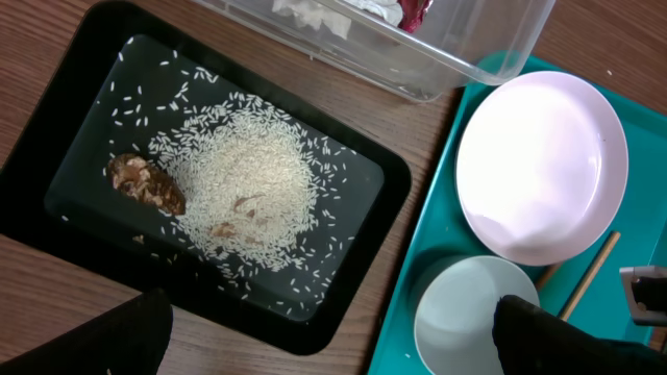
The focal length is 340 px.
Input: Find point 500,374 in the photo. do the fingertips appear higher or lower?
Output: higher
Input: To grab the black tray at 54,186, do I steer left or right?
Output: left
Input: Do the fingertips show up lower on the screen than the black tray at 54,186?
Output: yes
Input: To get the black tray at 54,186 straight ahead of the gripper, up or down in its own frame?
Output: down
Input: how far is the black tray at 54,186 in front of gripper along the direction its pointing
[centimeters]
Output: 17.1
